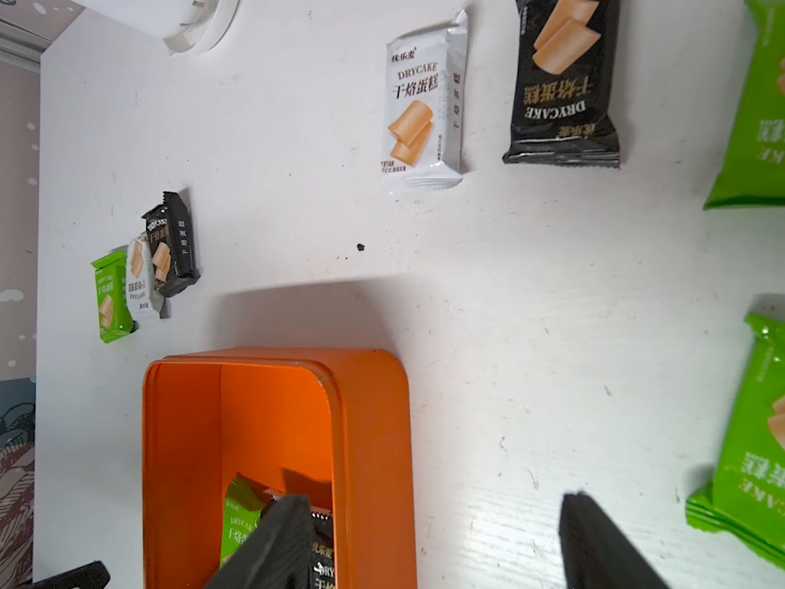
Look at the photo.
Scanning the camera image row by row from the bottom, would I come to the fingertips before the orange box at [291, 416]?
Yes

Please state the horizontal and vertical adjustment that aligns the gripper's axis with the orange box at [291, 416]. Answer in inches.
Left: 3.9 in / down: 4.8 in

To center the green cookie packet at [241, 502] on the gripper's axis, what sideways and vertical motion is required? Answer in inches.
Left: 5.1 in / down: 6.5 in

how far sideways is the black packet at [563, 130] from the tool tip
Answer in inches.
Right: 2.2 in

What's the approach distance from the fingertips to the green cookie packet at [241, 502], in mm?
126 mm

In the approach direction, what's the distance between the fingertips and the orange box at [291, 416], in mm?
156 mm

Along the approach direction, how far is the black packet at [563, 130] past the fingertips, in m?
0.130 m

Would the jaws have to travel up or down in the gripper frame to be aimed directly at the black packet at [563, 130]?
Up

